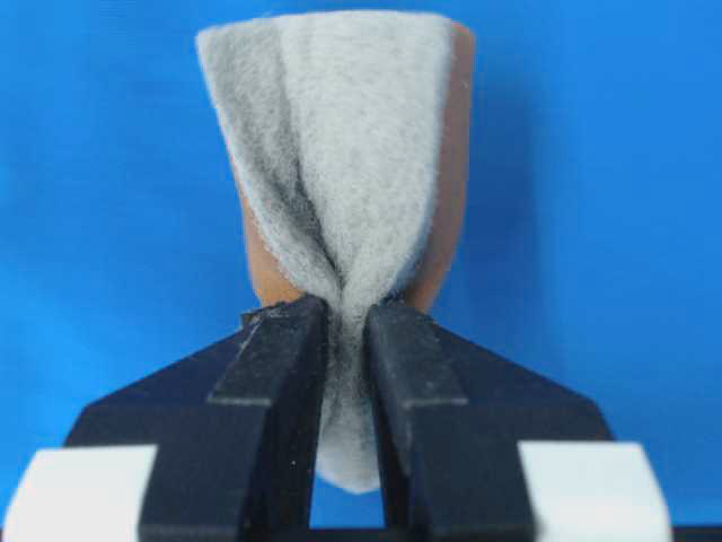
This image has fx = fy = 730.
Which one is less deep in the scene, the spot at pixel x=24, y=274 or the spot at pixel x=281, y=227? I'd say the spot at pixel x=281, y=227.
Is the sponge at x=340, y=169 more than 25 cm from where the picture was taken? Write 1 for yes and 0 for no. 0
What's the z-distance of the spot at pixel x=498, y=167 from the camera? The depth is 18.1 cm.
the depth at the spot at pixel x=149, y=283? Depth: 18.3 cm.
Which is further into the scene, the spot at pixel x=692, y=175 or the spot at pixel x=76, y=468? Looks like the spot at pixel x=692, y=175.
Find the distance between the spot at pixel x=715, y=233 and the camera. It's about 18.1 cm away.
